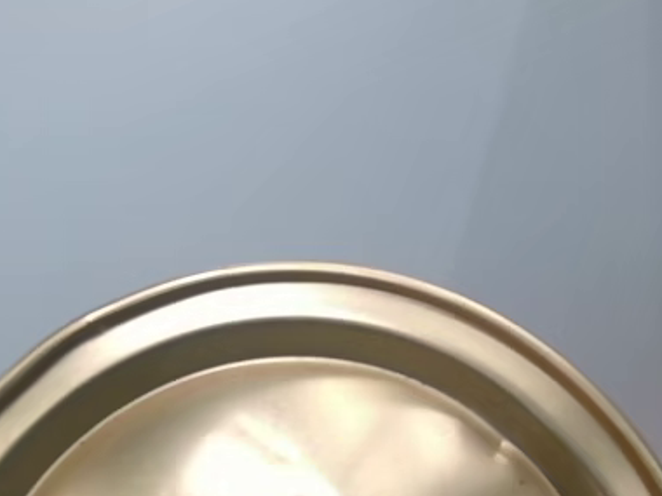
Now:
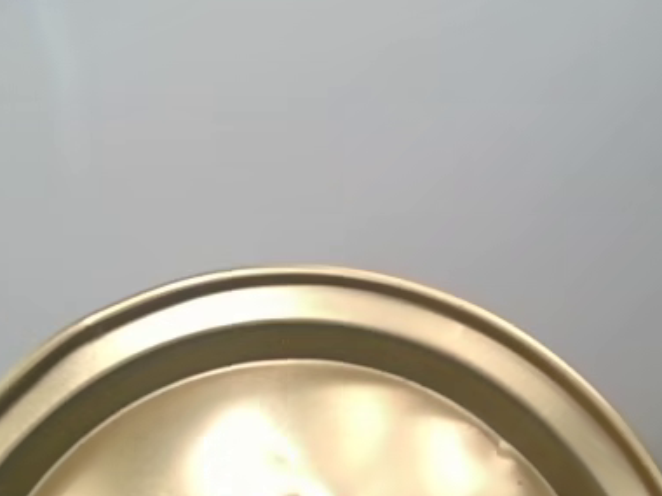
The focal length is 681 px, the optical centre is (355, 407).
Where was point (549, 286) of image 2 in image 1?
[265, 190]
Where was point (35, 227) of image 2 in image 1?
out of view
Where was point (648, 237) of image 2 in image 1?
[366, 133]
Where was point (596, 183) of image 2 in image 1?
[301, 71]
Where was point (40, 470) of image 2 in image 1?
moved
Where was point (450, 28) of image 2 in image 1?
out of view
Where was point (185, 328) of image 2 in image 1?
moved
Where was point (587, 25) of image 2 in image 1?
out of view
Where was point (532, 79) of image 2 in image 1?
out of view
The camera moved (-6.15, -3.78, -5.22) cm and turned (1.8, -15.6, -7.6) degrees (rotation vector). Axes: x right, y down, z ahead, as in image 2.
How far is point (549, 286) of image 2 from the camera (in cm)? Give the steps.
Same point in image 1: (265, 190)
Lens distortion: small
Without the rotation = (265, 190) rotated by (-1.8, 15.6, 7.6) degrees = (479, 214)
Disparity in y = 214 - 286 = -72 px
Pixels from centre = 214 - 407 = -193 px
Depth = (focal length · move down - pixels from centre · move ahead) / disparity = (681 · (-3.78) - (-193) · (-5.22)) / (-72) = (-2574.18 - 1007.46) / (-72) = -3581.64 / (-72) = 49.7 cm
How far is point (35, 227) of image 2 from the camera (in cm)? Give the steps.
Same point in image 1: out of view, so can't triangulate
Depth ≈ 40.3 cm
